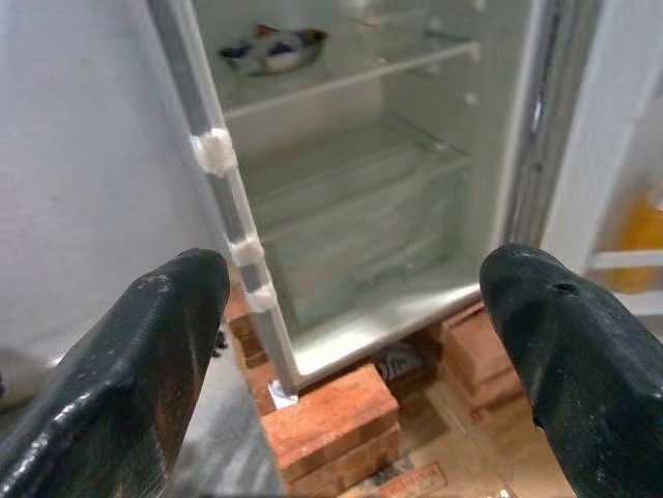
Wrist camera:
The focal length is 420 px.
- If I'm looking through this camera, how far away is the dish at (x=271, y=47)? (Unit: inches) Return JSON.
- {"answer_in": 22.2}
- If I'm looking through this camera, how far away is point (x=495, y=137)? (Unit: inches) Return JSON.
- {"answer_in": 24.4}
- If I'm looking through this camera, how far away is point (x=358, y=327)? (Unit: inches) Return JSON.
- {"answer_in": 29.3}
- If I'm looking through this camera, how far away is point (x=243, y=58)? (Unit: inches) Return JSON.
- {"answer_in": 21.5}
